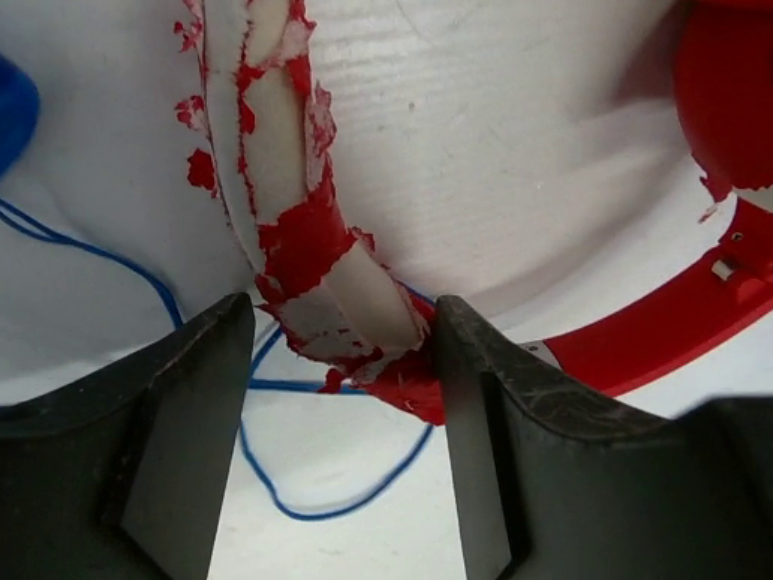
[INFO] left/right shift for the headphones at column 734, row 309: right by 10.9 cm
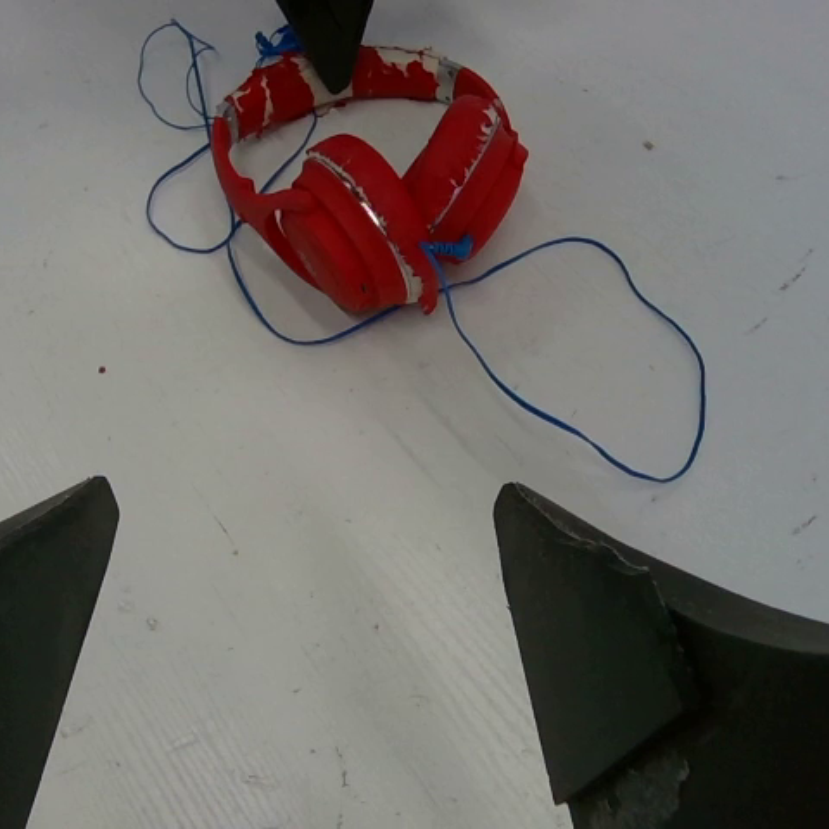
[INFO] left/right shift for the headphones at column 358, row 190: right by 1.6 cm
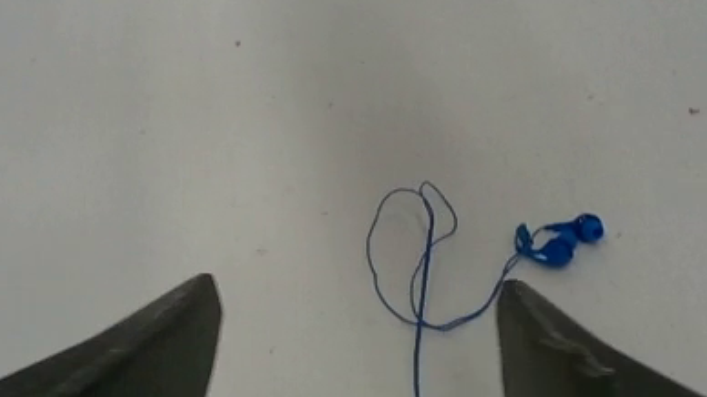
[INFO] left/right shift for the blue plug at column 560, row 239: right by 10.2 cm
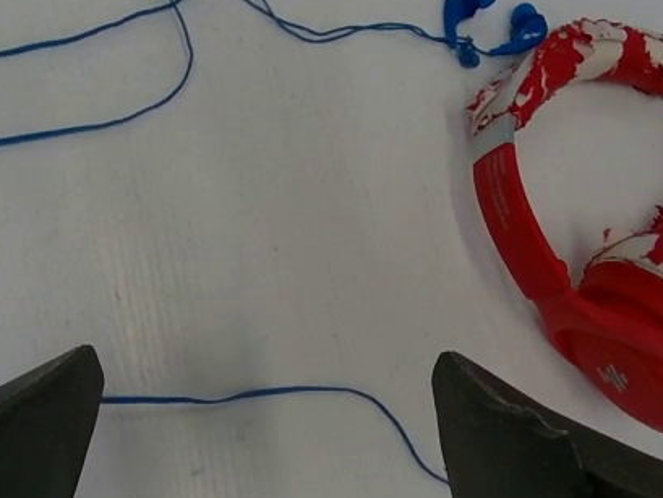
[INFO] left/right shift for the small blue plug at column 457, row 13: right by 8.3 cm
